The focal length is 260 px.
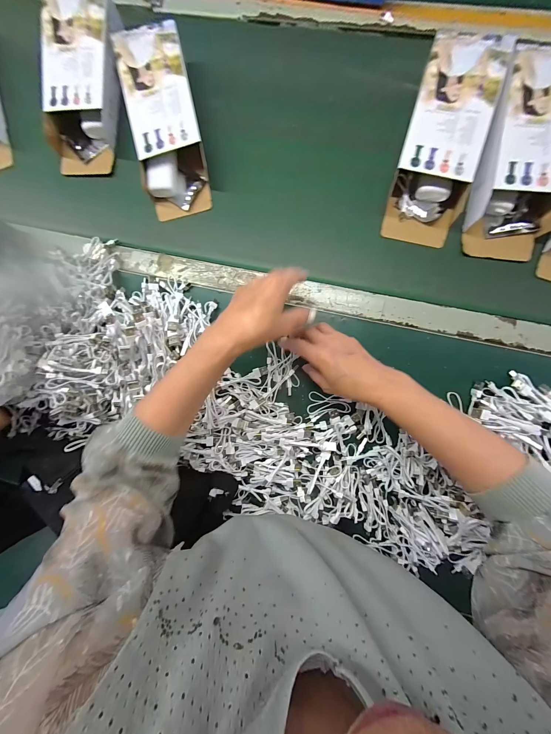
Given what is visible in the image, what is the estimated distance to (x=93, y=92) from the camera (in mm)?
386

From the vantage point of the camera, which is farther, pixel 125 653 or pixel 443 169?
pixel 443 169

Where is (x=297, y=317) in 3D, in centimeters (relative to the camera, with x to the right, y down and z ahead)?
(2.5, -5.7, 29.6)

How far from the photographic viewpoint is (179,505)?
0.38 meters

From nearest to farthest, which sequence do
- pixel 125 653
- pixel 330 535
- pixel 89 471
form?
pixel 125 653 → pixel 89 471 → pixel 330 535

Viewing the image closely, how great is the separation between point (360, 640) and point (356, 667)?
0.047ft

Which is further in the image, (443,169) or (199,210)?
(199,210)

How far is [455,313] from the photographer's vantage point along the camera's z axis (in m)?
0.37

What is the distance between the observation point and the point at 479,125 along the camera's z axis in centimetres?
33.7

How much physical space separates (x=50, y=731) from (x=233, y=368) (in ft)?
1.10

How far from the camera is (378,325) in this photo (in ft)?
1.29

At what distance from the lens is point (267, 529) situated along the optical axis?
0.950 ft

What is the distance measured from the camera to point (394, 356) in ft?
1.27

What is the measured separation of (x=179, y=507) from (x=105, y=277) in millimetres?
373

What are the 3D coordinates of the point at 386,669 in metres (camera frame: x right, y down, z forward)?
(0.075, 0.205, 0.174)

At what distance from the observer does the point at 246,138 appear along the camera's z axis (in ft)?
1.35

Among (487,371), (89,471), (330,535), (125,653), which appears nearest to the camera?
(125,653)

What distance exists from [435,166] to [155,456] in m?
0.50

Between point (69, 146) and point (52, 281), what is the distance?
0.25m

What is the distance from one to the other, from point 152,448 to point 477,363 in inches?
17.51

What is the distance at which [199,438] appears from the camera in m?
0.39

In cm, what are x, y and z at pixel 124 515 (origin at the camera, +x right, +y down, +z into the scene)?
(-12.9, 12.8, 22.1)

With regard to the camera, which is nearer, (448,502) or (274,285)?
(274,285)
